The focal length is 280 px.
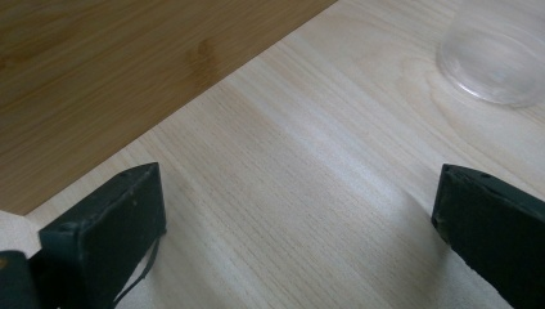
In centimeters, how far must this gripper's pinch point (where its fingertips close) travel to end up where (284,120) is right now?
2.1

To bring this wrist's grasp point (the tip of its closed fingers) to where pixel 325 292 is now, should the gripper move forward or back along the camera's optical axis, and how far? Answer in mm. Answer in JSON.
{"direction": "back", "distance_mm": 27}

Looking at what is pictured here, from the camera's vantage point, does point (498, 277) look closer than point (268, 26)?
Yes

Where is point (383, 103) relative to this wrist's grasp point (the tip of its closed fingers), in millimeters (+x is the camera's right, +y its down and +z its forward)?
(39, -28, 7)

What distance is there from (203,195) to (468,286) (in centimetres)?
9.0

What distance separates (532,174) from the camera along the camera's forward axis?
0.102 meters

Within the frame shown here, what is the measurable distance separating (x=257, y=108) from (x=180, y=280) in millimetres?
70

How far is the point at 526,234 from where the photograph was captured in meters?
0.056

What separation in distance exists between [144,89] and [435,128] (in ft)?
0.372

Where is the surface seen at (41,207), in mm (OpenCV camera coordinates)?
(-82, 19, 98)

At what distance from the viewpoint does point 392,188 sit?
10.1 centimetres

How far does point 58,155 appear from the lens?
0.299ft

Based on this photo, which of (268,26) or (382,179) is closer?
(382,179)

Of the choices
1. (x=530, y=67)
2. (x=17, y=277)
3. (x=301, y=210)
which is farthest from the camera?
(x=530, y=67)

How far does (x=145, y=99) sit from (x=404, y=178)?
0.327 ft

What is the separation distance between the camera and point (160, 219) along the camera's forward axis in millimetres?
82

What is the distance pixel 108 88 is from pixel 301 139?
0.069 m

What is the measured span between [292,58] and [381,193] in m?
0.073

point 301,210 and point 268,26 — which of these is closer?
point 301,210

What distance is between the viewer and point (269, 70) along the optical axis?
12.8 centimetres

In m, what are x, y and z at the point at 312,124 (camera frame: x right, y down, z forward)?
(0.017, -0.012, 0.114)

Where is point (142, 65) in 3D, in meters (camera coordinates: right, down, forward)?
(-0.043, -0.029, 0.091)

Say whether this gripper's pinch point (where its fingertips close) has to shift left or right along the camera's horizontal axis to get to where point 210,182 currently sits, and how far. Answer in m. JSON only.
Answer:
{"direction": "left", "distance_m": 0.032}

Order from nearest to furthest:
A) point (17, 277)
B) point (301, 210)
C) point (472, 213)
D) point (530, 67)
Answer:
point (17, 277) → point (472, 213) → point (301, 210) → point (530, 67)

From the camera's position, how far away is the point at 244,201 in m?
0.099

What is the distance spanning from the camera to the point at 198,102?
0.119m

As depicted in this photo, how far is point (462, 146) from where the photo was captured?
0.109 meters
